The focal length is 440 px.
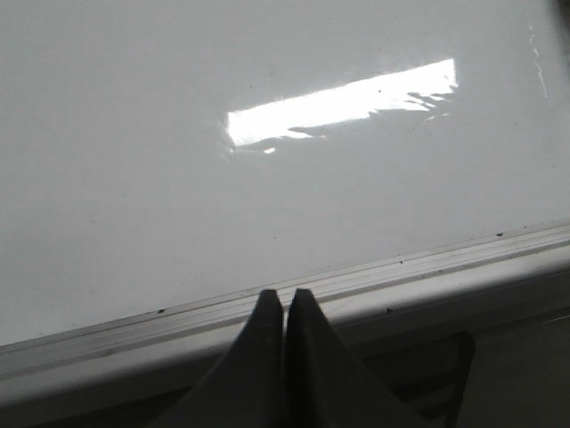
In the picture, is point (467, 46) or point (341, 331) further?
point (467, 46)

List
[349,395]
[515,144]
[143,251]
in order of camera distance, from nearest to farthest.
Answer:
1. [349,395]
2. [143,251]
3. [515,144]

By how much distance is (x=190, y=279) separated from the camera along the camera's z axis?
163 mm

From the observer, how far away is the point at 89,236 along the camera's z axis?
167 millimetres

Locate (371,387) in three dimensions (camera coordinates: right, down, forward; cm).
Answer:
(1.4, 3.1, 7.1)

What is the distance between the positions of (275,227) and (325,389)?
0.338ft

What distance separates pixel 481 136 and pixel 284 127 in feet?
0.28

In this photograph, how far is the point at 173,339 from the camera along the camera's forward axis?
15.3 centimetres

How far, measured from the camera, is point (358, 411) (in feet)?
0.21

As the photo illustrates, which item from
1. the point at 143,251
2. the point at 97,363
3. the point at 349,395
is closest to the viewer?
the point at 349,395

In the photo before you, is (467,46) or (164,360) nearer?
(164,360)

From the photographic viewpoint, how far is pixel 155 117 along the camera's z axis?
177mm

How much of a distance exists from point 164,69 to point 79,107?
3.7 centimetres

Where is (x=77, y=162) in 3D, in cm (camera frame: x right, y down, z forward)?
(-8.2, -1.3, 17.3)

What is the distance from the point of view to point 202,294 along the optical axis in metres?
0.17

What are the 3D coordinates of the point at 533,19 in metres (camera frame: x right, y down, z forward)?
(0.118, -0.084, 0.211)

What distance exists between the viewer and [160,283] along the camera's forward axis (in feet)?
0.54

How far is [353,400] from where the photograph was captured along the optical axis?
0.221 feet

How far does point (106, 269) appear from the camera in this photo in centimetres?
16.2

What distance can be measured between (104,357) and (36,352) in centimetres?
2.4

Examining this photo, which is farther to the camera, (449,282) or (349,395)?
(449,282)

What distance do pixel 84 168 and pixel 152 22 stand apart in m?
0.07

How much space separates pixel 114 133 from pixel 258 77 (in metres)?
0.06
